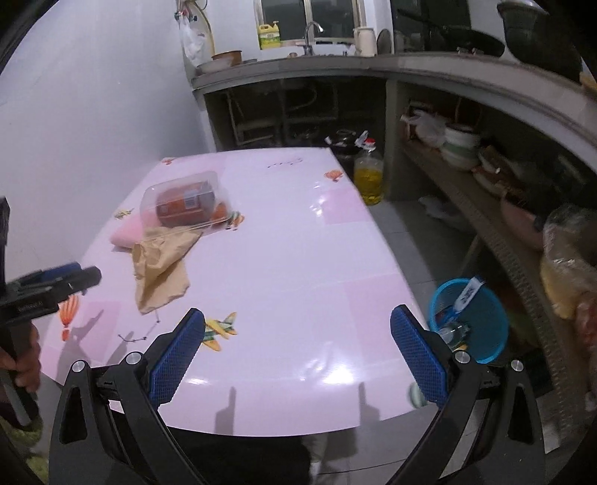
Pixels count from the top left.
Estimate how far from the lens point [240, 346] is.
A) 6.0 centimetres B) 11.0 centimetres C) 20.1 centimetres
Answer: C
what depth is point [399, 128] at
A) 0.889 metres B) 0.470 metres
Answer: A
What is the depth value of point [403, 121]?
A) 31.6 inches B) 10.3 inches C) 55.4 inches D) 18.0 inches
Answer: A
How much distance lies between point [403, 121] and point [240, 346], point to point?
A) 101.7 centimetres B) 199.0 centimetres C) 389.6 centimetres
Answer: A
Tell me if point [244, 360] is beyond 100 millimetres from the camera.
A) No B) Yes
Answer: B
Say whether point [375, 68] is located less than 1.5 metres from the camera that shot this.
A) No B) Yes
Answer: B
